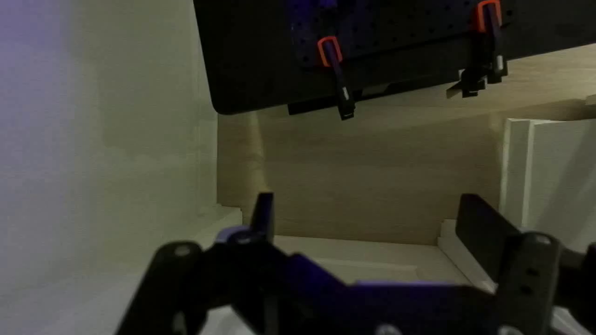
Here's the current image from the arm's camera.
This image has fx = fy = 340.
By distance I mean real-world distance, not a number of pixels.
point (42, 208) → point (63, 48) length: 30.4 cm
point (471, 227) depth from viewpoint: 14.7 cm
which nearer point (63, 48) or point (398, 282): point (63, 48)
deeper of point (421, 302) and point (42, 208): point (42, 208)
